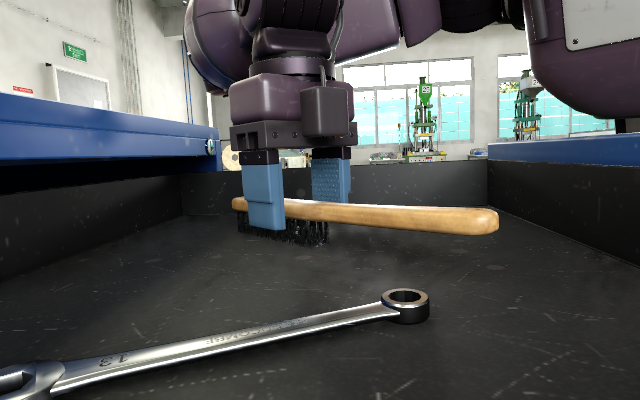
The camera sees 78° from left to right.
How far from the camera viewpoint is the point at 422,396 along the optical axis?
0.121 meters

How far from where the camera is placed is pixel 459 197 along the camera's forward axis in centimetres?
50.2

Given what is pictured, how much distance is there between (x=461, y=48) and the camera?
350.57 inches

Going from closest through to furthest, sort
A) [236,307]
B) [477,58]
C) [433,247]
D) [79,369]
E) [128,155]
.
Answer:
[79,369]
[236,307]
[433,247]
[128,155]
[477,58]

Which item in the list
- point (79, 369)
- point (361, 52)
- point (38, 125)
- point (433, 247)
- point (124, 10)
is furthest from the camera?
point (124, 10)

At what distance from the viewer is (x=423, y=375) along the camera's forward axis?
0.132m

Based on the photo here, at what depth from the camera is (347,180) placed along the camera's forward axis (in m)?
0.343

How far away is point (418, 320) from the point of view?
6.70 inches

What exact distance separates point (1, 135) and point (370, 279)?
0.725ft

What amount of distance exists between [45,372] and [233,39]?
308 millimetres

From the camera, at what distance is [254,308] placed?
19.8 cm

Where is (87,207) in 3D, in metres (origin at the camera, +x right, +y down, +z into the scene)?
(-0.207, 0.007, 0.351)

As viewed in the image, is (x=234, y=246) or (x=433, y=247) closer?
(x=433, y=247)

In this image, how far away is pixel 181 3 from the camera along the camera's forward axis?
6.944 m

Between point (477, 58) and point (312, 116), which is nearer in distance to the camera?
point (312, 116)

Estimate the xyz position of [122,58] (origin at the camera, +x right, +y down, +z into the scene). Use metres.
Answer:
(-2.875, -2.060, 5.744)

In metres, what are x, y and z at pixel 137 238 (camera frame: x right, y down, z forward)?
(-0.183, 0.039, 0.395)

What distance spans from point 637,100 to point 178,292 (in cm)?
51.6

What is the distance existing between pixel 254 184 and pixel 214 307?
0.124 meters

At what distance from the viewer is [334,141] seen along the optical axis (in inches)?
12.68

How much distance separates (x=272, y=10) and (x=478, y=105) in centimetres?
968.0

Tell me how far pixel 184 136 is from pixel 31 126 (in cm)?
21.2

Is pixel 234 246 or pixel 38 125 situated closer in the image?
pixel 38 125
